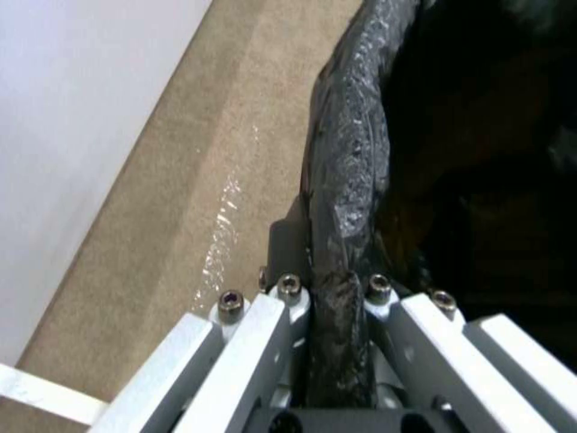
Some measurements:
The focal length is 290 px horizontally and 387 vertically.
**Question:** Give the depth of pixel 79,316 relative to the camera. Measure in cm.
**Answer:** Around 47.1 cm.

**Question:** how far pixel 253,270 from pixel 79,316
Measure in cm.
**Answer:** Around 28.7 cm.

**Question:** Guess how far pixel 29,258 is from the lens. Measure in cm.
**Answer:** Around 40.0 cm.

